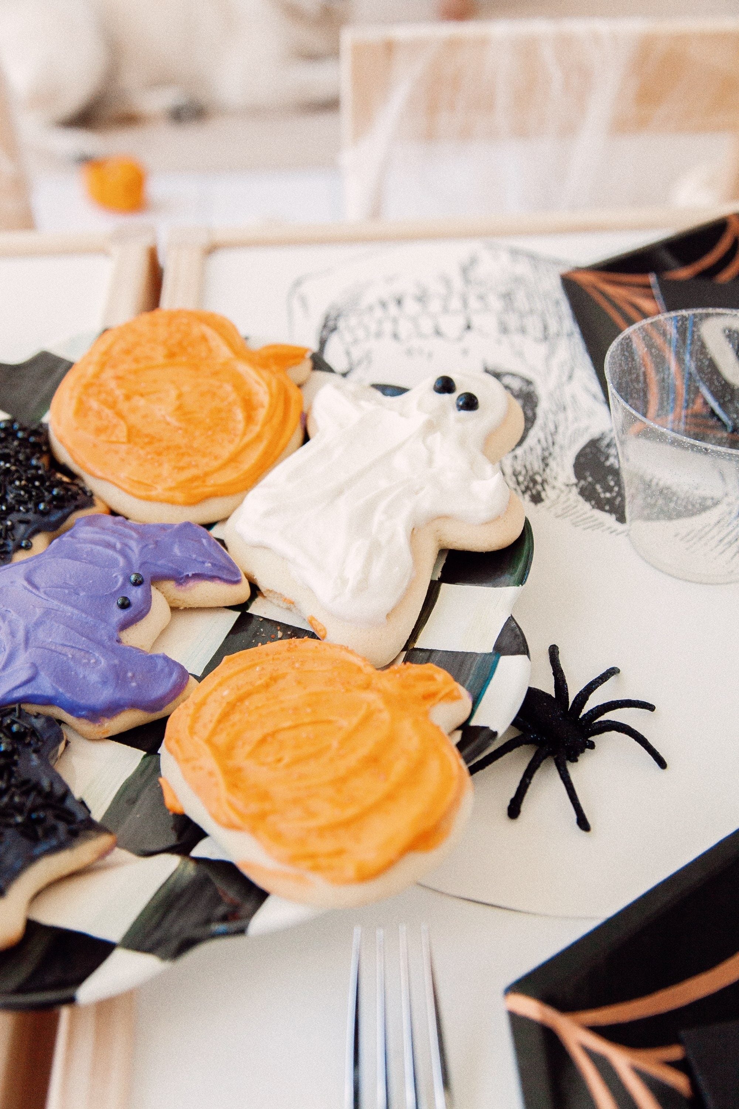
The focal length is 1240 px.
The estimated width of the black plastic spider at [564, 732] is 4.7 cm.
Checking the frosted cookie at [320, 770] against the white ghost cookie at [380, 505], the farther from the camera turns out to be the white ghost cookie.
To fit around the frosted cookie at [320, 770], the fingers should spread 7.3 cm.
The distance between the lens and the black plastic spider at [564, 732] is 32.8 cm.
